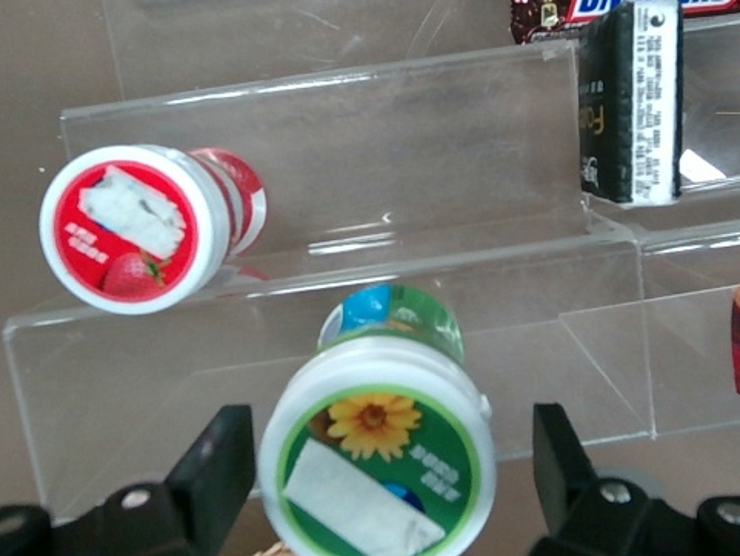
Q: If the robot visits the red gum canister seen at x=142, y=224 first and then the green gum seen at x=379, y=453, which way does it travel between them, right or left?
A: Right
Q: Along the camera's left-right direction, which way would the green gum seen at x=379, y=453 have to move to get closer to the red gum canister seen at x=142, y=224: left or right?
A: Left
Q: In a coordinate system for this image where y increases upward, would the green gum seen at x=379, y=453 get a higher y value than the red gum canister seen at x=142, y=224?
A: No
